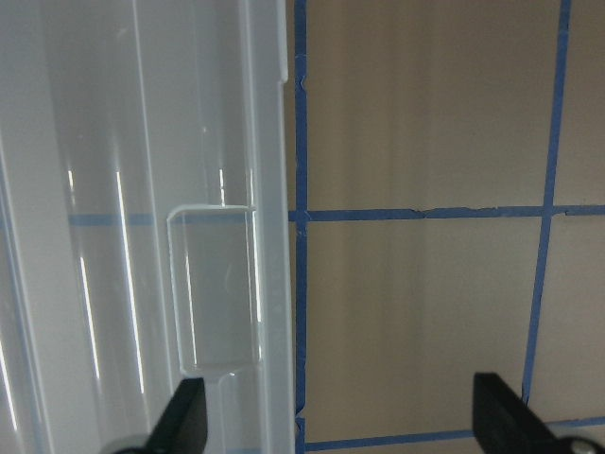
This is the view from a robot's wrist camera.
nearer item, the surface at column 111, row 122 vs the surface at column 390, row 326 ... The surface at column 111, row 122.
viewer distance to the surface at column 303, row 155 ... 38 cm.
range to the surface at column 411, row 218 ... 41 cm.
